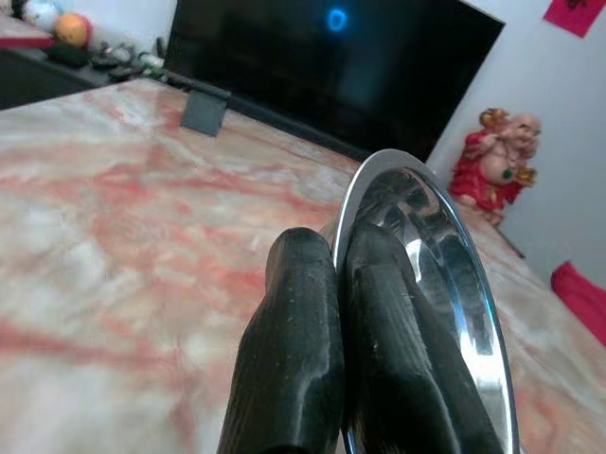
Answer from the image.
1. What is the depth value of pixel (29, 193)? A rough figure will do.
346 mm
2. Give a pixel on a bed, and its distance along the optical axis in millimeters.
No bed visible
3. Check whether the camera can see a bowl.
Yep
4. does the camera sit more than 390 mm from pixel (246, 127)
Yep
